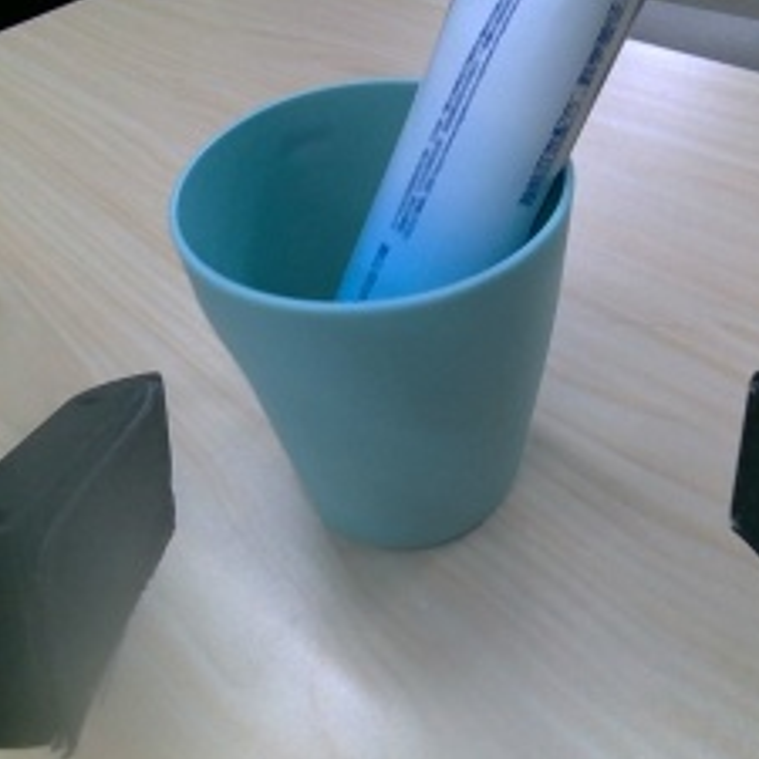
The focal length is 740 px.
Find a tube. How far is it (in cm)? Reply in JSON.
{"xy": [544, 15], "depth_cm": 13.4}
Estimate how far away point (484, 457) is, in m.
0.182
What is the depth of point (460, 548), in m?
0.207
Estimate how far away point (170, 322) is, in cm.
28.6
